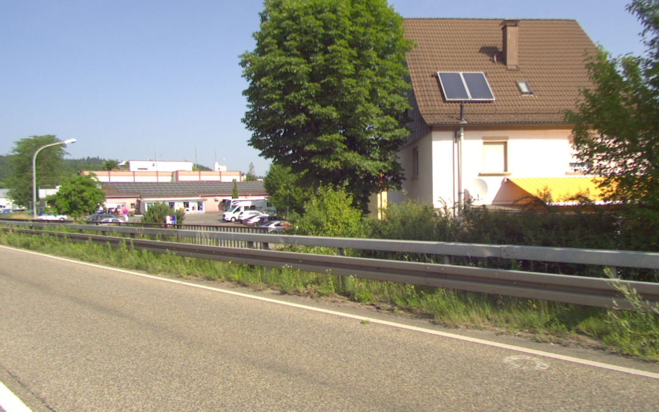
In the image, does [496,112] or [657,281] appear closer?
[657,281]

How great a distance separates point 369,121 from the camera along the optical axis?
55.7 ft

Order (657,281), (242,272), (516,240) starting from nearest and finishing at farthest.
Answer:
(657,281), (516,240), (242,272)

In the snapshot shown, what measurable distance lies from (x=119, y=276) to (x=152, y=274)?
141 centimetres

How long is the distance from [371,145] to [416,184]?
11.9 feet

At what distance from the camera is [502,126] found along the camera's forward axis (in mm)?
17598

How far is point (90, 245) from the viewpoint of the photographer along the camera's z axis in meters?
13.7

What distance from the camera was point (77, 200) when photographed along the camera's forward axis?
42274 mm

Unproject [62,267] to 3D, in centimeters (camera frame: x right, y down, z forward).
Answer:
(-785, 176, 1352)

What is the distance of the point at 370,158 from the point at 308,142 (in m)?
2.98

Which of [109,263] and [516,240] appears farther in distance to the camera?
[109,263]

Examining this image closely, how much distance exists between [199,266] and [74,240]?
30.6 ft

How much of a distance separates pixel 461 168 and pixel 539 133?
134 inches

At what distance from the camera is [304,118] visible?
18.4 meters

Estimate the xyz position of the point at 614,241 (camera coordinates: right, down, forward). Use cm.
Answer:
(425, 52, 663)

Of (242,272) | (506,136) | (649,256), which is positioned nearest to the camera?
(649,256)

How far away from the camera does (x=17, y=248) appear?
18.6 m

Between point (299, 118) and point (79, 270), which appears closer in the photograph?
point (79, 270)

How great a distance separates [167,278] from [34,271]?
16.9 feet

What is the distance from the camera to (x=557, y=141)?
17712 millimetres

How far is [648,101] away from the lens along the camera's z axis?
555 centimetres

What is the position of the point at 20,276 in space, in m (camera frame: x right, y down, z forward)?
(-7.77, 1.73, 11.56)

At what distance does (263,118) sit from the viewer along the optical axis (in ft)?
57.9
